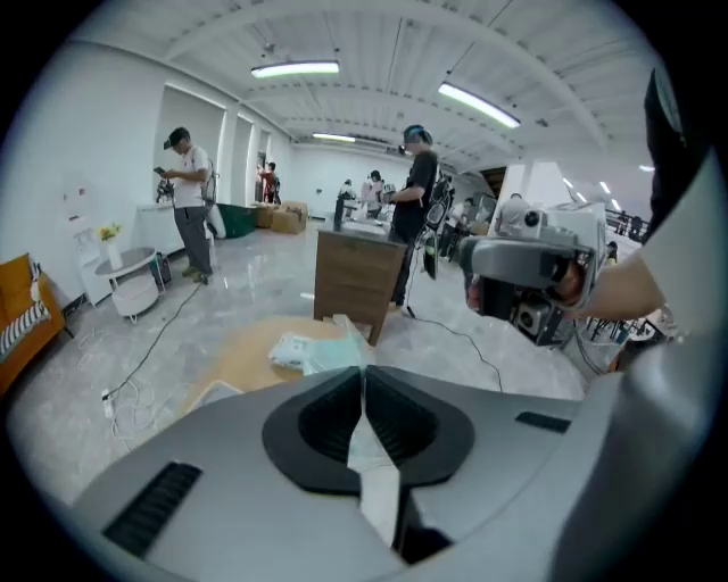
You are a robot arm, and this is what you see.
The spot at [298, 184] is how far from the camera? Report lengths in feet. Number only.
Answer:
15.9
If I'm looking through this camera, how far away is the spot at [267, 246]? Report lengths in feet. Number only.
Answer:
9.1
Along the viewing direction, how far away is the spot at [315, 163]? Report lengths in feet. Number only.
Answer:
15.0
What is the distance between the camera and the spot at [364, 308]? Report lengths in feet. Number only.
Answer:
3.6
